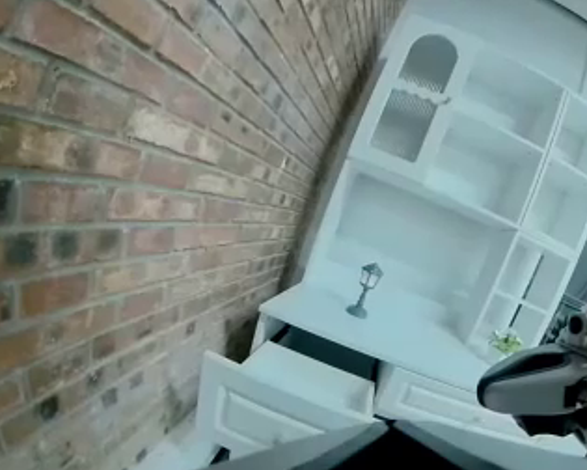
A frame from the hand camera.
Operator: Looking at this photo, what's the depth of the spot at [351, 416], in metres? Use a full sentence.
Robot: The camera sees the spot at [351, 416] at a depth of 0.430 m.
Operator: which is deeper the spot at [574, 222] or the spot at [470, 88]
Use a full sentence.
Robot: Of the spot at [574, 222] and the spot at [470, 88], the one with the larger depth is the spot at [470, 88].
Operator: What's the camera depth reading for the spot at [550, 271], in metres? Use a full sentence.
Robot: The camera depth at the spot at [550, 271] is 0.863 m.
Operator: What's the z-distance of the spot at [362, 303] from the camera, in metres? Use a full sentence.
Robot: The camera's distance to the spot at [362, 303] comes out to 0.911 m.
